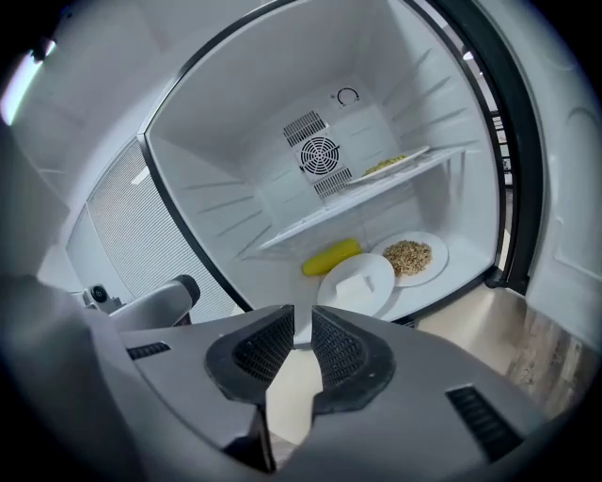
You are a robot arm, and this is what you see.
Q1. Let me know the depth of the yellow cob located at (x=330, y=254).
A1. 34.4 centimeters.

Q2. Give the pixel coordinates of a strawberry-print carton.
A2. I don't see the strawberry-print carton anywhere in the frame.

Q3. What depth does the camera see the plate located at (x=380, y=275) at?
A3. 22.3 centimeters.

Q4. depth of pixel (x=233, y=148)
A4. 28.2 centimeters.

Q5. Find which of pixel (x=277, y=263) and pixel (x=243, y=325) lies farther from the camera.
A5. Pixel (x=277, y=263).

Q6. does the fridge located at (x=234, y=168) exceed 60 centimeters in distance from the camera
A6. Nope.

